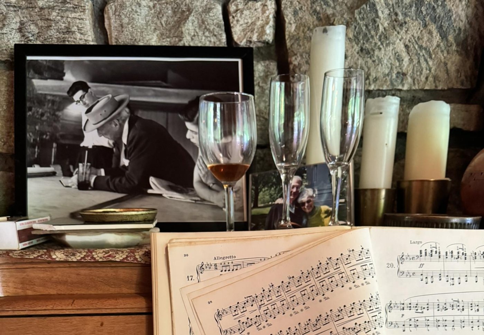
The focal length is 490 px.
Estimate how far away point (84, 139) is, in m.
0.76
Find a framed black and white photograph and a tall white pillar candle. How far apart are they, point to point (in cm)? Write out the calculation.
Framed black and white photograph: pixel (121, 129), depth ≈ 76.7 cm
Tall white pillar candle: pixel (317, 67), depth ≈ 70.5 cm
Offset across the image ≈ 30.9 cm
Depth offset = 76.7 - 70.5 = 6.2 cm
Straight-line distance = √(offset across the image² + depth offset²) = √(30.9² + 6.2²) = 31.5 cm
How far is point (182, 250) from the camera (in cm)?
55.1
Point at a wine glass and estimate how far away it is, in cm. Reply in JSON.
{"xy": [341, 125], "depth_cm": 61.2}
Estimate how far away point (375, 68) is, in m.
0.79
